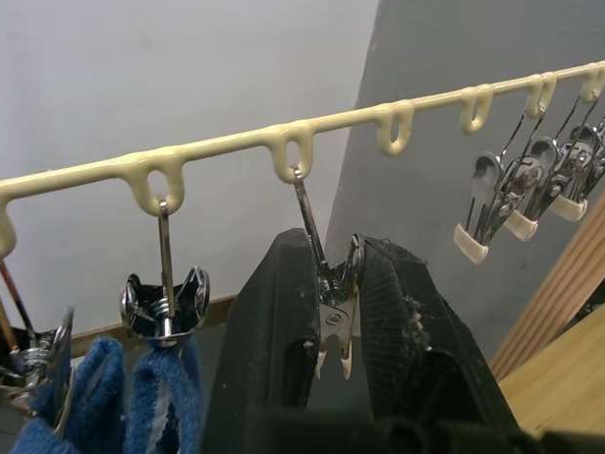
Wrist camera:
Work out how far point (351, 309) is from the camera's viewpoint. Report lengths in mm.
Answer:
102 mm.
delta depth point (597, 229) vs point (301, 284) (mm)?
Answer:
333 mm.
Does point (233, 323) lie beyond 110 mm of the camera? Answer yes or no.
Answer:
No.
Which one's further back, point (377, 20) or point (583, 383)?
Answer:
Point (377, 20).
